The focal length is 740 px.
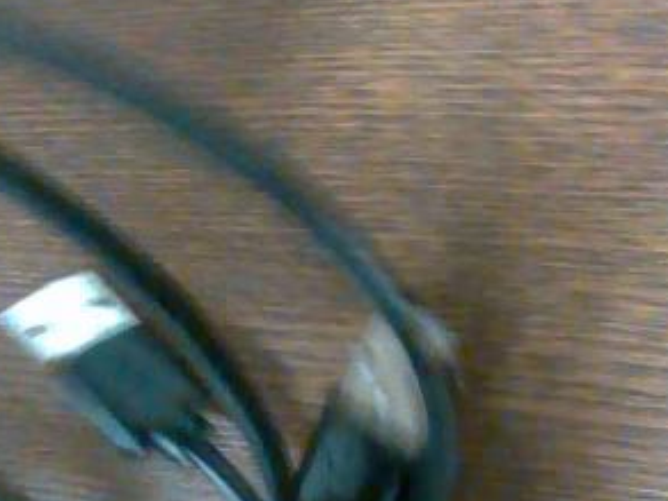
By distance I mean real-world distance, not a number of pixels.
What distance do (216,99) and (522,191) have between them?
0.157 feet

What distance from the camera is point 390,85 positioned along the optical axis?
10.7 cm

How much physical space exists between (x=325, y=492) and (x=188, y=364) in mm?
28

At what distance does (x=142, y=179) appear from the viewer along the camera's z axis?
117mm

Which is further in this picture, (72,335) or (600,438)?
(72,335)

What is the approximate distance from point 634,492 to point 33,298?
9.4 cm

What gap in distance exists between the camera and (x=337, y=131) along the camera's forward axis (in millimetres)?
108

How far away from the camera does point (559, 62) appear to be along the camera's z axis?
10.0cm

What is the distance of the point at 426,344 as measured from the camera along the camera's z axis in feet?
0.33

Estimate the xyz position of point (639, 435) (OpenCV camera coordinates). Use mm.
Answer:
(38, 23, 92)

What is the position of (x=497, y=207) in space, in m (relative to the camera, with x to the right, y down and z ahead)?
(0.022, -0.006, 0.100)

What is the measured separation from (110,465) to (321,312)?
0.04 m

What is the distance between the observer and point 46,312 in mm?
118

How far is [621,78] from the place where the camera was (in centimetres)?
9.7

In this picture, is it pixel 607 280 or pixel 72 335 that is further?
pixel 72 335

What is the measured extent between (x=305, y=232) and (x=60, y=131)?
0.05m

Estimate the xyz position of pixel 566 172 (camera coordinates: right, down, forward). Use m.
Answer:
(0.030, -0.010, 0.098)

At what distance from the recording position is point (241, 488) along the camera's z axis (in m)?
0.11

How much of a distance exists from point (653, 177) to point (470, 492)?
0.05 metres

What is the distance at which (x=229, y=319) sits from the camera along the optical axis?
0.11 meters
